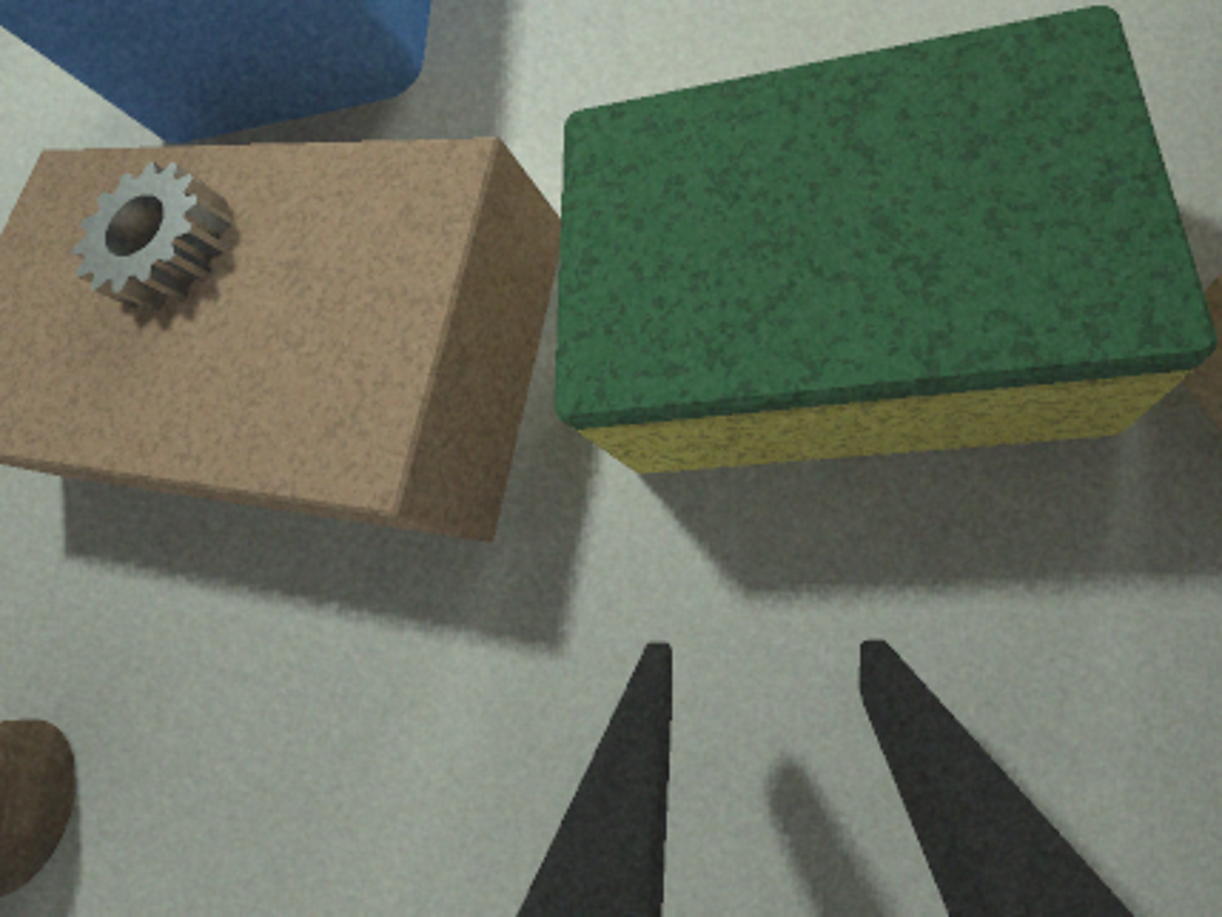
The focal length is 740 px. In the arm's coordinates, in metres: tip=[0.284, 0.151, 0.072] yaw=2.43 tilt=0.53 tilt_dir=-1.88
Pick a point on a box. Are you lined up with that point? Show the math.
Box: at (289, 340)
Spot straight below the gripper: (783, 664)
Error right in the image: about -0.086 m
Error up in the image: about 0.058 m
Image right, in the arm's axes = (cos(yaw), sin(yaw)) = (cos(2.43), sin(2.43)) = (-0.757, 0.653)
Image up, in the arm's axes = (-sin(yaw), cos(yaw)) = (-0.653, -0.757)
Move = error right * image right + error up * image up = -0.086 * (-0.757, 0.653) + 0.058 * (-0.653, -0.757) = (0.027, -0.100) m
New position = tip + move = (0.284, 0.151) + (0.027, -0.100) = (0.311, 0.051) m
Distance to move = sqrt(0.027^2 + (-0.100)^2) = 0.104 m
Lined up (within 0.02 m)? 0.104 >= 0.02, so no
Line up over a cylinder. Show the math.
Cylinder: at (4, 804)
Spot straight below the gripper: (783, 664)
Error right in the image: about -0.153 m
Error up in the image: about -0.025 m
Image right, in the arm's axes = (cos(yaw), sin(yaw)) = (cos(2.43), sin(2.43)) = (-0.757, 0.653)
Image up, in the arm's axes = (-sin(yaw), cos(yaw)) = (-0.653, -0.757)
Move = error right * image right + error up * image up = -0.153 * (-0.757, 0.653) + (-0.025) * (-0.653, -0.757) = (0.132, -0.081) m
New position = tip + move = (0.284, 0.151) + (0.132, -0.081) = (0.416, 0.070) m
Distance to move = sqrt(0.132^2 + (-0.081)^2) = 0.155 m
Lined up to begin with (within 0.02 m)? 0.155 >= 0.02, so no
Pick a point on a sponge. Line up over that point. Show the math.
Sponge: at (875, 254)
Spot straight below the gripper: (783, 664)
Error right in the image: about 0.021 m
Error up in the image: about 0.058 m
Image right, in the arm's axes = (cos(yaw), sin(yaw)) = (cos(2.43), sin(2.43)) = (-0.757, 0.653)
Image up, in the arm's axes = (-sin(yaw), cos(yaw)) = (-0.653, -0.757)
Move = error right * image right + error up * image up = 0.021 * (-0.757, 0.653) + 0.058 * (-0.653, -0.757) = (-0.054, -0.030) m
New position = tip + move = (0.284, 0.151) + (-0.054, -0.030) = (0.230, 0.121) m
Distance to move = sqrt((-0.054)^2 + (-0.030)^2) = 0.062 m
Lined up to begin with (within 0.02 m)? 0.062 >= 0.02, so no
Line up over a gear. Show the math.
Gear: at (138, 223)
Spot straight below the gripper: (783, 664)
Error right in the image: about -0.126 m
Error up in the image: about 0.088 m
Image right, in the arm's axes = (cos(yaw), sin(yaw)) = (cos(2.43), sin(2.43)) = (-0.757, 0.653)
Image up, in the arm's axes = (-sin(yaw), cos(yaw)) = (-0.653, -0.757)
Move = error right * image right + error up * image up = -0.126 * (-0.757, 0.653) + 0.088 * (-0.653, -0.757) = (0.038, -0.149) m
New position = tip + move = (0.284, 0.151) + (0.038, -0.149) = (0.322, 0.002) m
Distance to move = sqrt(0.038^2 + (-0.149)^2) = 0.154 m
Lined up to begin with (within 0.02 m)? 0.154 >= 0.02, so no
